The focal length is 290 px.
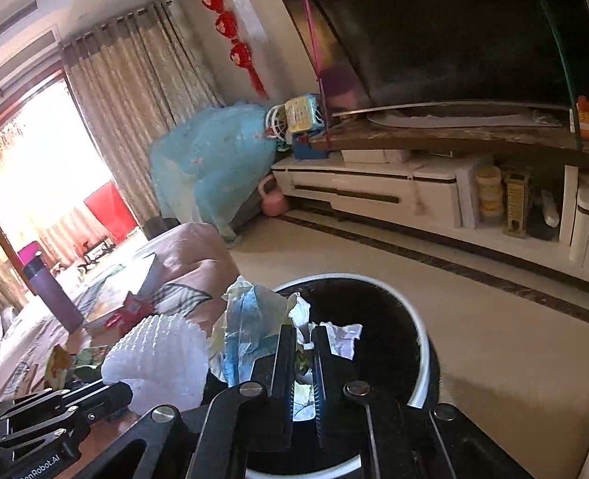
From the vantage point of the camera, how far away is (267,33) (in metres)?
1.446

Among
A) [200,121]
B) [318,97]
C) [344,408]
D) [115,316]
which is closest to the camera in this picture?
[344,408]

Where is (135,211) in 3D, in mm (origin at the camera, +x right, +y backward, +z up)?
(-1358, -2157, 254)

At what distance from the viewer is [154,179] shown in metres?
2.086

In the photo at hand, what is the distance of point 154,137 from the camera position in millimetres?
2120

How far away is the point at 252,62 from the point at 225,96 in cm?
79.4

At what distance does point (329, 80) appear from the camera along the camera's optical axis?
1168 millimetres

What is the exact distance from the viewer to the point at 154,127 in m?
2.095

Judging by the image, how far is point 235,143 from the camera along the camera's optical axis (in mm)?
1641

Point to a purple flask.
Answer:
(51, 294)

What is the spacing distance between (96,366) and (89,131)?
7.581 feet

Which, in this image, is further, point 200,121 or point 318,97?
point 200,121

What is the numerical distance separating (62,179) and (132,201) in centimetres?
153.5

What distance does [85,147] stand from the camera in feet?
8.314

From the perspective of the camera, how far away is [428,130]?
2.629ft

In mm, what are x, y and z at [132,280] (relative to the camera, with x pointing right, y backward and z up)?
(-315, -486, -74)

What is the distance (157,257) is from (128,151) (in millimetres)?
2002

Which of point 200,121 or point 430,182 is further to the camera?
point 200,121
